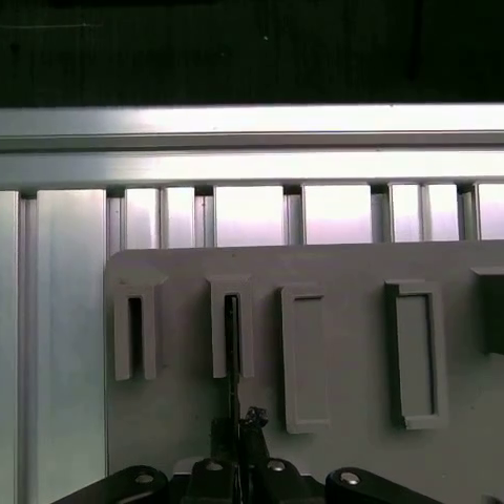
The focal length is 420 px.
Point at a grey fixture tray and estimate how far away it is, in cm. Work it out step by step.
Location: (392, 357)
Edges: (323, 246), (323, 476)
Size in the image = 476 − 246 = 230 px
Real size ≈ 9.7 cm
Depth = focal length × real size ÷ size in the image = 420 × 9.7 ÷ 230 = 17.7 cm
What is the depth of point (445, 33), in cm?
100.8
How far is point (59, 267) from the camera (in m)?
0.182
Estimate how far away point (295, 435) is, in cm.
17.5
